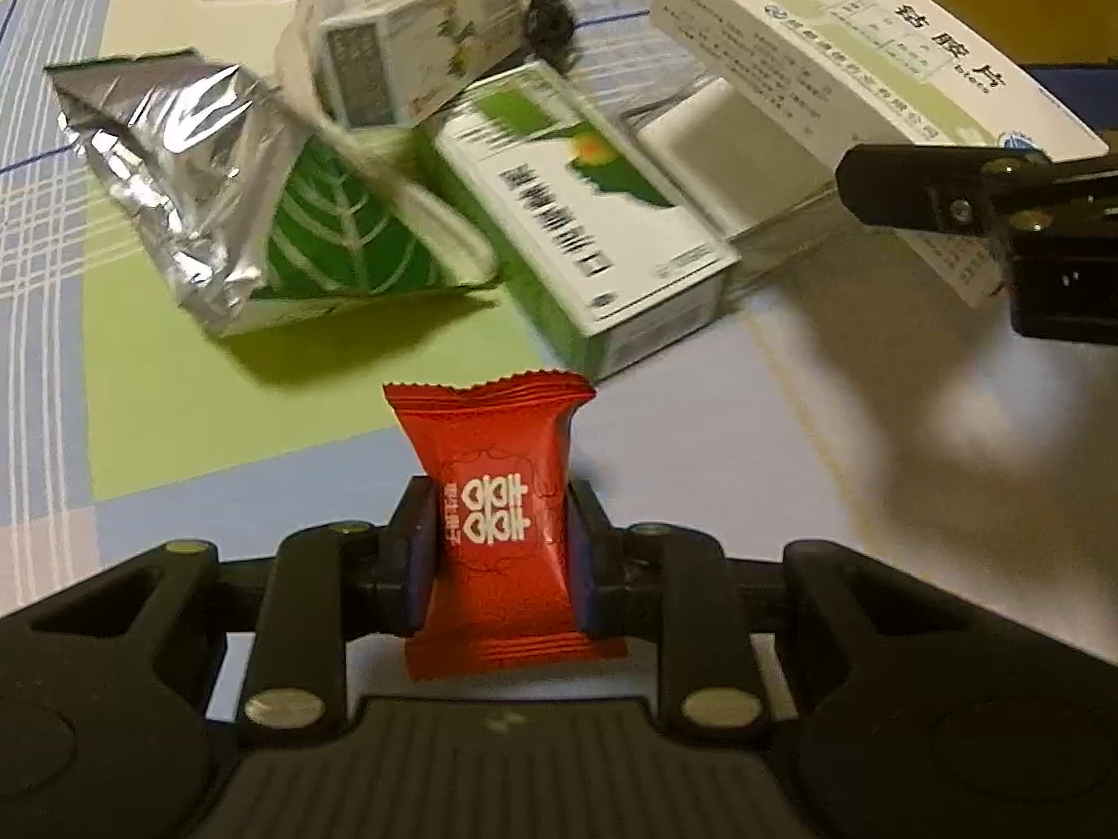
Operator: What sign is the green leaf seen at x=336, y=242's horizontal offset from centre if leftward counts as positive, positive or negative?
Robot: Positive
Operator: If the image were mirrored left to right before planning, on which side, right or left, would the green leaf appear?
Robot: Right
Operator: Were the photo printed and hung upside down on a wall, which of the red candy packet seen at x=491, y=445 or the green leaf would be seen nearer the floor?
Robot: The green leaf
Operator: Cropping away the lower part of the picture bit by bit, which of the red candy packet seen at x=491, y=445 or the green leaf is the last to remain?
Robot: The green leaf
